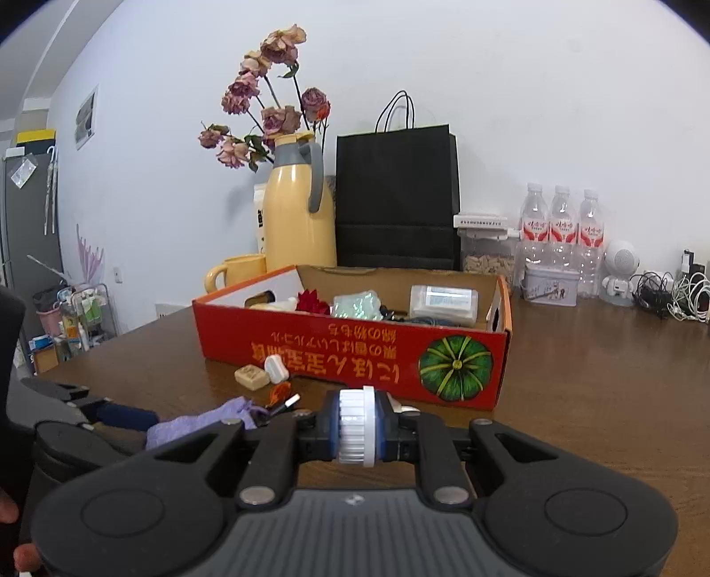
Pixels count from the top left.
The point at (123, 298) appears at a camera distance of 1408 millimeters.
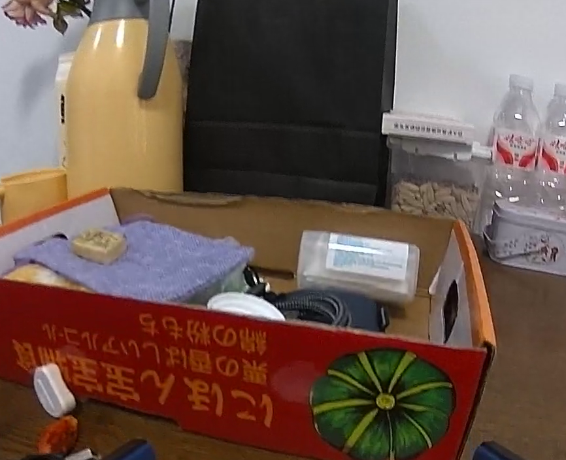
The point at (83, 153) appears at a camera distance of 509 millimeters.
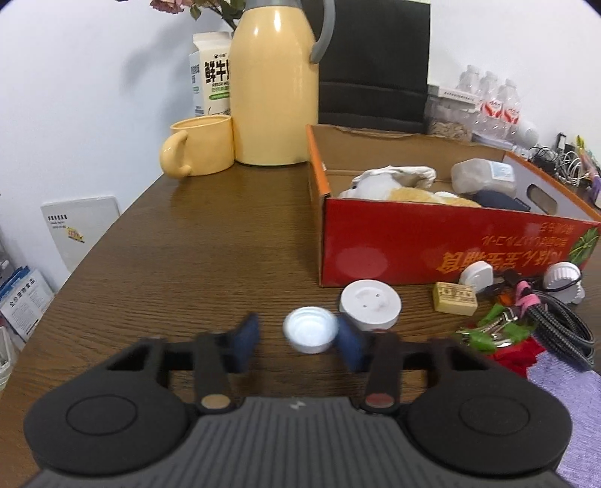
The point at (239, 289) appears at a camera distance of 201 millimeters.
